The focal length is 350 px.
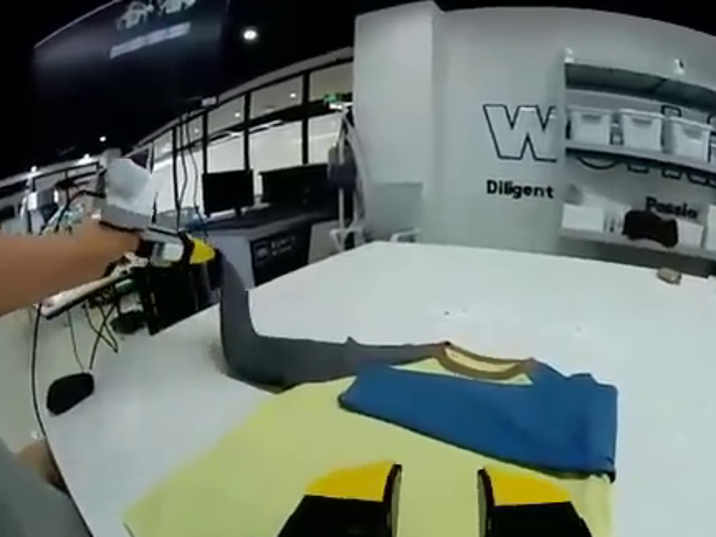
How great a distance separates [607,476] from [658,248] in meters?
2.01

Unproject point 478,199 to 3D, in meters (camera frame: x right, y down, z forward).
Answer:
(0.933, -0.567, 2.613)

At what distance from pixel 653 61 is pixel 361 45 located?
7.780 ft

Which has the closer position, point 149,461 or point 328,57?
point 149,461

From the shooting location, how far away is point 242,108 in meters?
4.28

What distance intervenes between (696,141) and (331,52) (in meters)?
3.54

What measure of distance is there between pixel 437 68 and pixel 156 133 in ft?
17.12

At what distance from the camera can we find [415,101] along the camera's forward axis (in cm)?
243.0

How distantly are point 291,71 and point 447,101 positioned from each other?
2225 millimetres

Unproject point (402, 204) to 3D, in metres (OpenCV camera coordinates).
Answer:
(0.306, -0.459, 2.434)

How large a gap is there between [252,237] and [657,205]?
2.91 m

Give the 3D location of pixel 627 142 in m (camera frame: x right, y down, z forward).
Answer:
(1.499, -0.802, 1.489)

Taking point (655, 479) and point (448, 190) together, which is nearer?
point (655, 479)

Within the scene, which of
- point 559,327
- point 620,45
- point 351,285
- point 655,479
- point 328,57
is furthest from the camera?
point 328,57

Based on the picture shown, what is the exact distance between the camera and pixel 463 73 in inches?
95.83

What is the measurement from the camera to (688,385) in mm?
274

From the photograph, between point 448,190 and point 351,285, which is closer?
point 351,285

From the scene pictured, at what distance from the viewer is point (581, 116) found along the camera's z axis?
163.7 centimetres

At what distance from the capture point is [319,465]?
269mm

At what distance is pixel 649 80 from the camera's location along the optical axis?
1.38 m

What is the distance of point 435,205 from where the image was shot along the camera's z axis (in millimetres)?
2677

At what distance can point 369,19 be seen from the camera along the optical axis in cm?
246.7

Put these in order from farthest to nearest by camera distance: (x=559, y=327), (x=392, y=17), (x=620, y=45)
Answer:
1. (x=392, y=17)
2. (x=620, y=45)
3. (x=559, y=327)
